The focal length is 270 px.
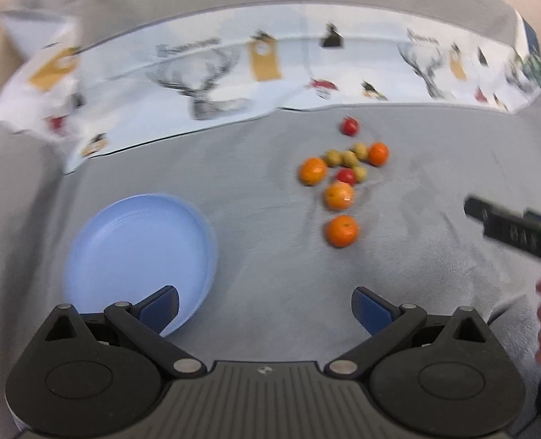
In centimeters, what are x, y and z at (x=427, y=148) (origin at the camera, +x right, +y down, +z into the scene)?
(30.1, -13.8, 43.2)

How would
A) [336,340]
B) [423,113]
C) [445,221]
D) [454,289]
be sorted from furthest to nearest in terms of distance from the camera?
[423,113]
[445,221]
[454,289]
[336,340]

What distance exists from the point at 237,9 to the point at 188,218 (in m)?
0.444

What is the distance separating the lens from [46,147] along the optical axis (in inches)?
12.13

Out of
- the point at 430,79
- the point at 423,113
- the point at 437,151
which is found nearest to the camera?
the point at 437,151

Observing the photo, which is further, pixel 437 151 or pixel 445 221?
pixel 437 151

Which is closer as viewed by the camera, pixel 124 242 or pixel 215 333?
pixel 215 333

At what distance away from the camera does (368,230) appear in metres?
0.327

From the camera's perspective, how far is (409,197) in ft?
1.183

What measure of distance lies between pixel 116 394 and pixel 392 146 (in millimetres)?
489

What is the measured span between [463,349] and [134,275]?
1.020ft

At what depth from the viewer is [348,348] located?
0.241 m

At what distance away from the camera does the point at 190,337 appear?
0.245 m

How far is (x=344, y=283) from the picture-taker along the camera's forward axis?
0.287 meters

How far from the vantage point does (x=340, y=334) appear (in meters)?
0.252

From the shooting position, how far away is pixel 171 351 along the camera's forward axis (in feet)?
0.211

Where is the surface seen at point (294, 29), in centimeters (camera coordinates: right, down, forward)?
(5.5, -41.7, 47.2)

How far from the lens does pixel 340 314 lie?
0.265 meters

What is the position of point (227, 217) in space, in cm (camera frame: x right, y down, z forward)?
(-5.5, -0.3, 33.8)

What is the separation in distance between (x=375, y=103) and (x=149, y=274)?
0.535 metres

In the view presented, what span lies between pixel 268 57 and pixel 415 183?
1.316 ft

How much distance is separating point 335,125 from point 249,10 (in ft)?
1.006

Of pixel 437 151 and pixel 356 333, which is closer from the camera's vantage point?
pixel 356 333
